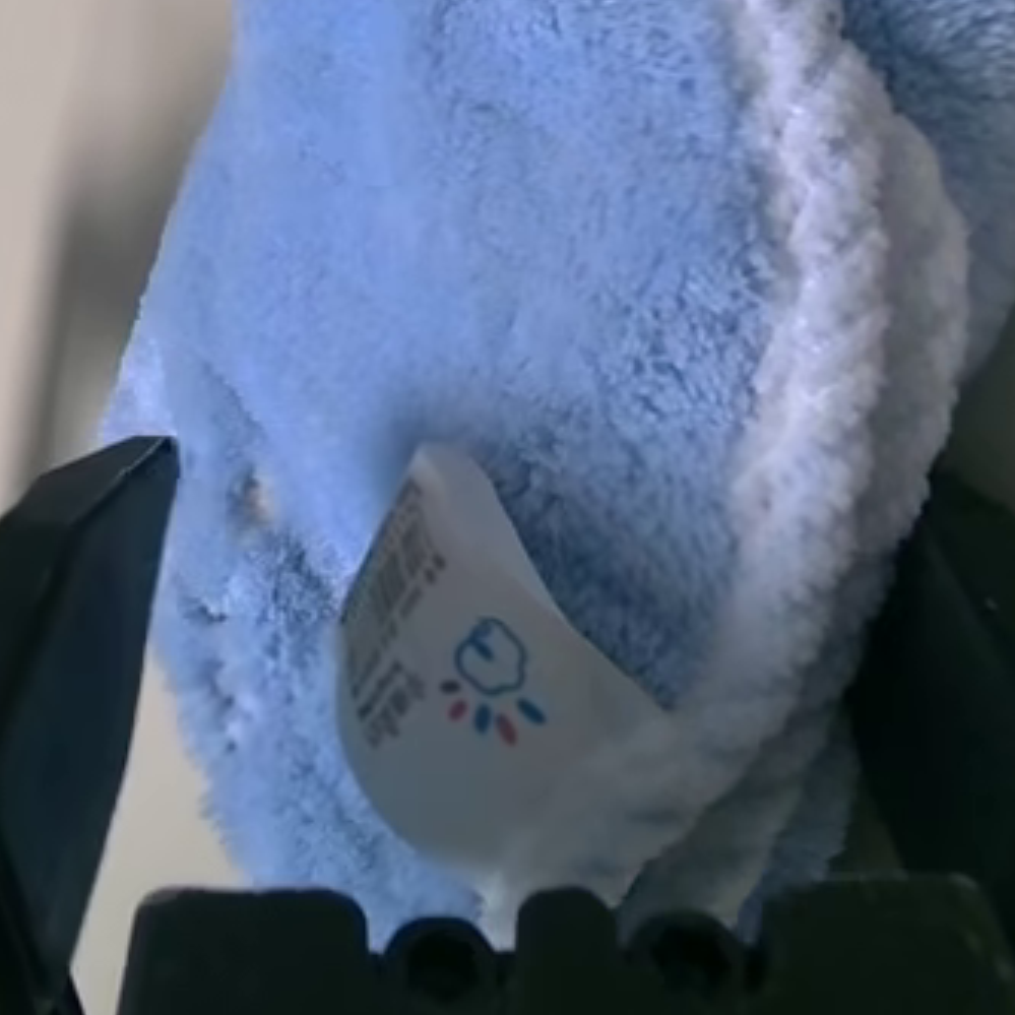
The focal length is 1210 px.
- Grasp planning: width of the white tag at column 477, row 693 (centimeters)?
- Probably around 2.7 centimetres.
